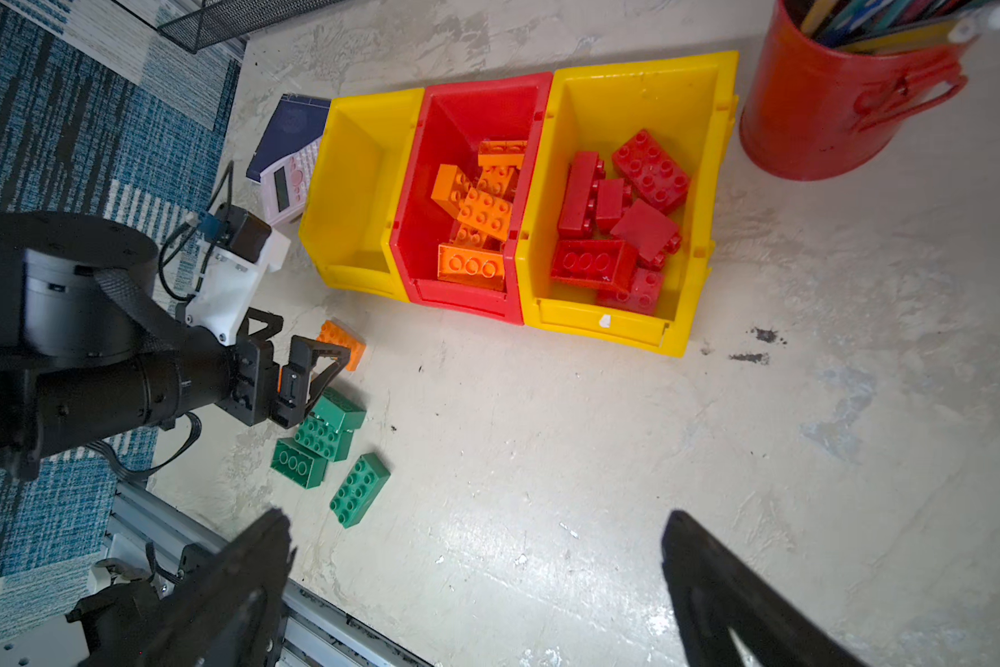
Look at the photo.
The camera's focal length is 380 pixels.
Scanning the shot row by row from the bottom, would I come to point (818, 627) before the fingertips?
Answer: yes
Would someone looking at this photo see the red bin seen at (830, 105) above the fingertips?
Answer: yes
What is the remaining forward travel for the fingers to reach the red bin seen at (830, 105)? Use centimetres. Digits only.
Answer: 17.6
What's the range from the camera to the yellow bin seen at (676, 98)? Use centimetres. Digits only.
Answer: 27.1
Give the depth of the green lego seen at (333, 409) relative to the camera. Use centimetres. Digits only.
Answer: 39.9
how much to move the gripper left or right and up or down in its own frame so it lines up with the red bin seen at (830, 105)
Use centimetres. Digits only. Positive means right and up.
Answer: 19.9, 9.4
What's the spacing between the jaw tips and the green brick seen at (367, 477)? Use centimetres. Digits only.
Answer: 31.9
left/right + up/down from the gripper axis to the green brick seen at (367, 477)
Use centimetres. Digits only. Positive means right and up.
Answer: -10.5, -21.2
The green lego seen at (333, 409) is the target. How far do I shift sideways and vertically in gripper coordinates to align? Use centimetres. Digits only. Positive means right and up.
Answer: -14.6, -16.7
